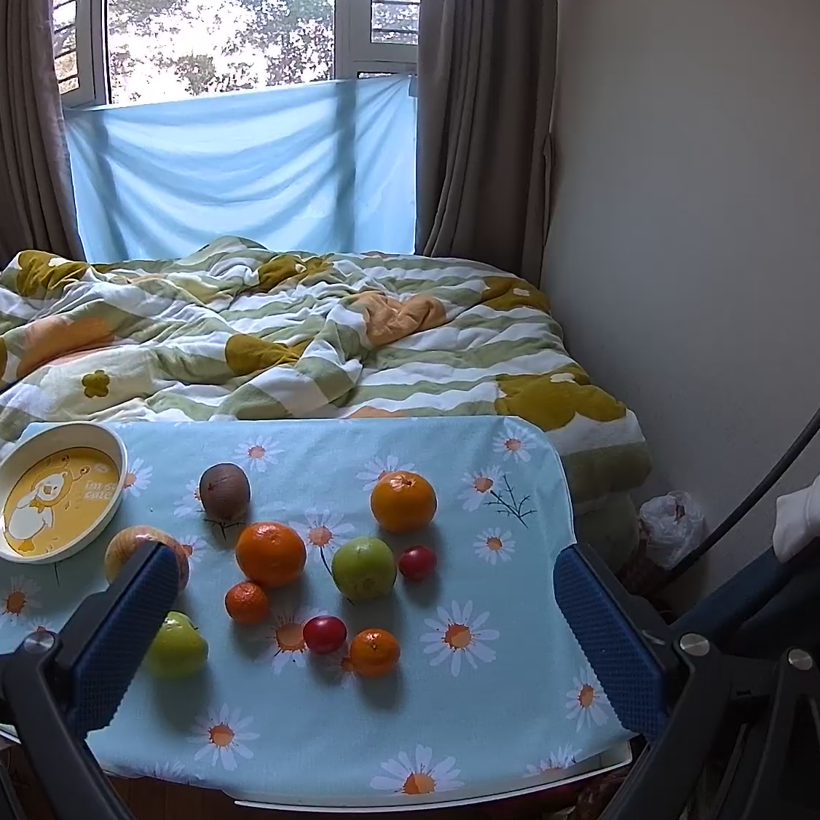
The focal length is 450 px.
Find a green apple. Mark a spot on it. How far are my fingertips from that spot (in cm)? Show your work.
Where the fingertips would meet: pixel (366, 544), depth ~ 12.9 cm
Green apple: pixel (363, 569), depth ~ 33.3 cm
Forward = object depth - fingertip depth = 33.3 - 12.9 = 20.4 cm
Right of the fingertips ~ -0.1 cm
Down from the fingertips ~ 7.7 cm
Distance = sqrt(forward**2 + right**2 + down**2) = sqrt(20.4**2 + (-0.1)**2 + 7.7**2) = 21.8 cm
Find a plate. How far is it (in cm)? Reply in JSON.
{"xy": [56, 490], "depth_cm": 42.1}
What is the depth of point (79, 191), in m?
1.282
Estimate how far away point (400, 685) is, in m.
0.300
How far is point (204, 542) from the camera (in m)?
0.395
